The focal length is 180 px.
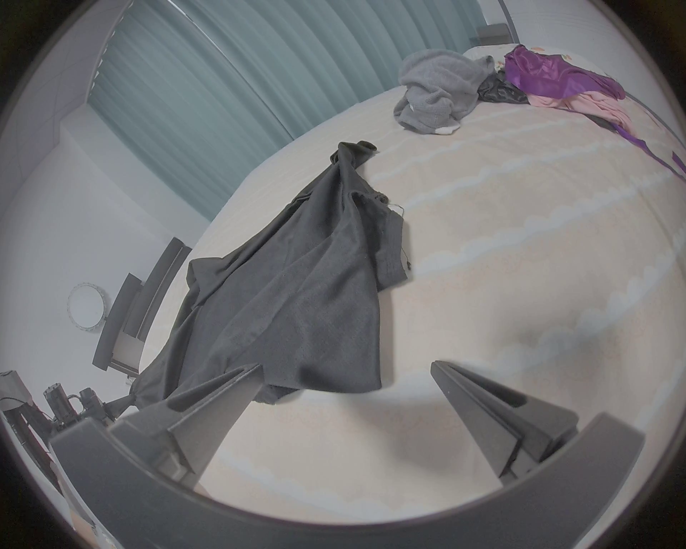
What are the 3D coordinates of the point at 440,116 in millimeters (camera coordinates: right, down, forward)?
(138, -222, 191)

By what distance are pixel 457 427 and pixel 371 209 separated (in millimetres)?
173

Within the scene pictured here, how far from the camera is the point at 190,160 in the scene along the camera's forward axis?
1360 mm

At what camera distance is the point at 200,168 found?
144.9cm

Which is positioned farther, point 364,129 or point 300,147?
point 300,147

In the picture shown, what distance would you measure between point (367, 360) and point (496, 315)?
3.25 inches

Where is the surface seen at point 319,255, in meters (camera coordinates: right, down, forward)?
(-0.021, -0.019, 0.175)

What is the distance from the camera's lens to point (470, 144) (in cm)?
17.0

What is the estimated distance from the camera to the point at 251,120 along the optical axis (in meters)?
1.111

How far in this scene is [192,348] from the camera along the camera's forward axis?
0.245 m

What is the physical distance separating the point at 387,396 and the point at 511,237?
136 mm

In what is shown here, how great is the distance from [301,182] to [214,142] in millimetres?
1705

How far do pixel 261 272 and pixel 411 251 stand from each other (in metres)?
0.193

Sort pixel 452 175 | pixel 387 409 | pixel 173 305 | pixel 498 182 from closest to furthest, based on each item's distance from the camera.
pixel 387 409, pixel 498 182, pixel 452 175, pixel 173 305

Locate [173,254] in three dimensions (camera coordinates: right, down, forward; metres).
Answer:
(-1.948, -0.237, 1.663)

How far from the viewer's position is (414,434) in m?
0.077

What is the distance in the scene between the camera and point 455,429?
68mm

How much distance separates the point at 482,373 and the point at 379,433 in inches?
2.61

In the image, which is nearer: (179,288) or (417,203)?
(417,203)

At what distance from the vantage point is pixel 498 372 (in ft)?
0.238

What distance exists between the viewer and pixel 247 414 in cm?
13.4

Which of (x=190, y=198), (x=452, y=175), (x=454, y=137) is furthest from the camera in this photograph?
(x=190, y=198)
